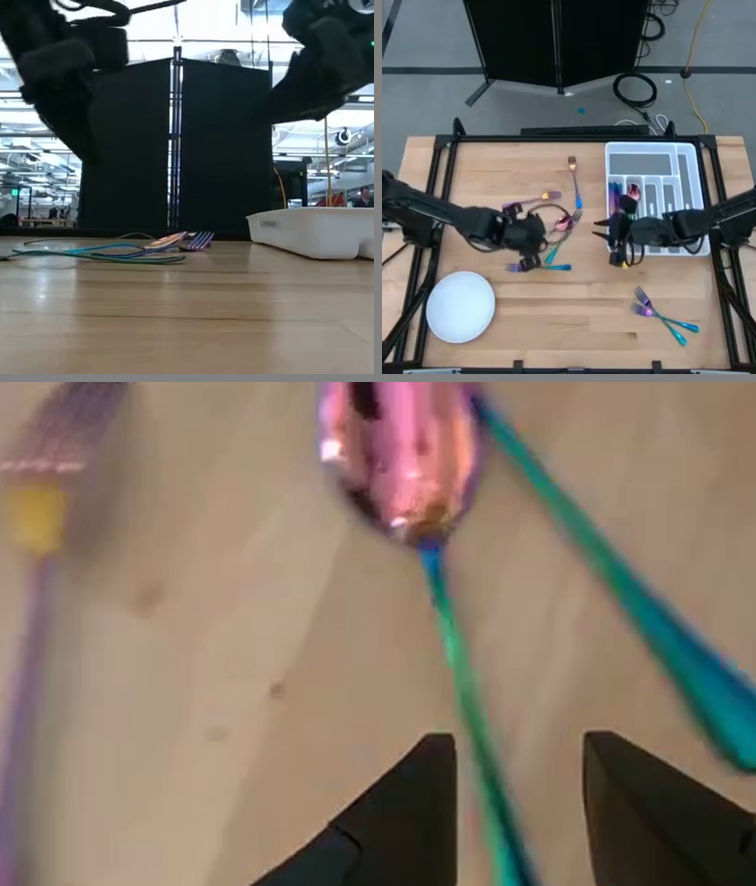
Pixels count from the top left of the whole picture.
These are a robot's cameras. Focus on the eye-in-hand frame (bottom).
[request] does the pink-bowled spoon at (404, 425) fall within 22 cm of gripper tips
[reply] Yes
